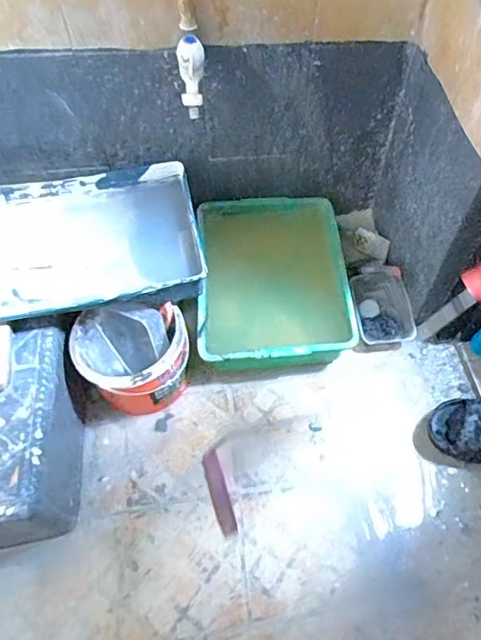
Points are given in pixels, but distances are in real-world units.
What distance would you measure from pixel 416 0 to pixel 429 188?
1.105 ft

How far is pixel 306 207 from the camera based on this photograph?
1.15m

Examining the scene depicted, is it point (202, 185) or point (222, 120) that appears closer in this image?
point (222, 120)

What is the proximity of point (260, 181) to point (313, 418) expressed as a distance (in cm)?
54.0

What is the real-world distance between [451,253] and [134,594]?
30.63 inches

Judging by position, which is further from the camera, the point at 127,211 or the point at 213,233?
the point at 213,233

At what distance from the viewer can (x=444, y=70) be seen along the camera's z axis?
0.76 metres

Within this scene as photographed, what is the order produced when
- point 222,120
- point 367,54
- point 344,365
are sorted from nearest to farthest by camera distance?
point 367,54, point 222,120, point 344,365

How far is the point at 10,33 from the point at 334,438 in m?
0.91

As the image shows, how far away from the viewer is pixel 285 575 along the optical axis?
908mm

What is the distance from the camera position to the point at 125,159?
1024mm

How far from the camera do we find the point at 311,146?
1.07 m

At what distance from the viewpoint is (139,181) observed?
1.00 meters

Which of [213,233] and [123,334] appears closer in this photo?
[123,334]

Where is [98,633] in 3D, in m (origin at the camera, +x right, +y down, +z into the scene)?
(-0.210, 0.479, 0.885)

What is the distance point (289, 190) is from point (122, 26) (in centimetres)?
51.8

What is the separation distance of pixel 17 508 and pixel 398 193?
0.88m

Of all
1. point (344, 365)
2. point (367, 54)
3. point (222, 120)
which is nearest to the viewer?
point (367, 54)

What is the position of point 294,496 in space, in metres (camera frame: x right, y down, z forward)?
(0.106, 0.320, 0.964)

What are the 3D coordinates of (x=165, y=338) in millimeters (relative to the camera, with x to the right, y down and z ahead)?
(-130, 27, 946)

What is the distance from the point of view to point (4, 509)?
78.6cm

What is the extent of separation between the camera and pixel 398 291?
109.2 cm

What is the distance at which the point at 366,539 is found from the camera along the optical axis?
93.0 cm
